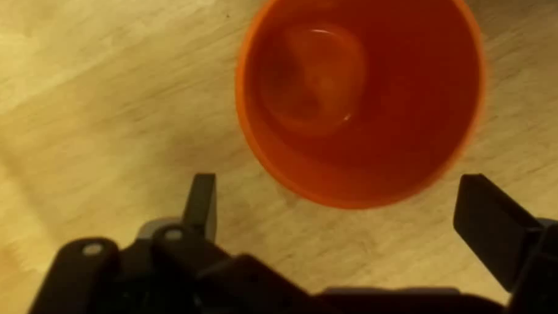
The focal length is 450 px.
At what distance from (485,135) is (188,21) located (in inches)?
6.24

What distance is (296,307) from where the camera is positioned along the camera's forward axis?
84 millimetres

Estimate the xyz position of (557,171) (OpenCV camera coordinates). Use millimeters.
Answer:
(144, 7, 242)

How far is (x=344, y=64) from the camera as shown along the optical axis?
0.217m

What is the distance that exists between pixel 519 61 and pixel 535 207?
7.7 cm

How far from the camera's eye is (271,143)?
0.533 ft

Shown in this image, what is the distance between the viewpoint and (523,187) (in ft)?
0.793

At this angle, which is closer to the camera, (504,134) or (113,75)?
(113,75)

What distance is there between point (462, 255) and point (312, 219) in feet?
0.272

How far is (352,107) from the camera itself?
0.221 m

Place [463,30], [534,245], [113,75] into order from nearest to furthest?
[534,245]
[463,30]
[113,75]

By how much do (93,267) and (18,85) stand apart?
14.8 centimetres

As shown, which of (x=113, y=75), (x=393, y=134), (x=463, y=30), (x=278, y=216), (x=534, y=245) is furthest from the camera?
(x=278, y=216)

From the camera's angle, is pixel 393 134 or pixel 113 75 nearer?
pixel 393 134

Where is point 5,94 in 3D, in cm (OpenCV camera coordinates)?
(-13.0, -3.0, 20.7)

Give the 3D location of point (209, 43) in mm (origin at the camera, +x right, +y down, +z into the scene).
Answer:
(-33, -54, 212)

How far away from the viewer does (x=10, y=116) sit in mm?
209

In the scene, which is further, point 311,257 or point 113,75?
point 311,257

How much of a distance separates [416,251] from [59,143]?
0.189 m

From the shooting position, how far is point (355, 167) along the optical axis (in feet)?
0.587

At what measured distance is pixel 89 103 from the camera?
0.693 feet

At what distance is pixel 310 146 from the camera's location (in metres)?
0.209

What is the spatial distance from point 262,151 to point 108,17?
119mm
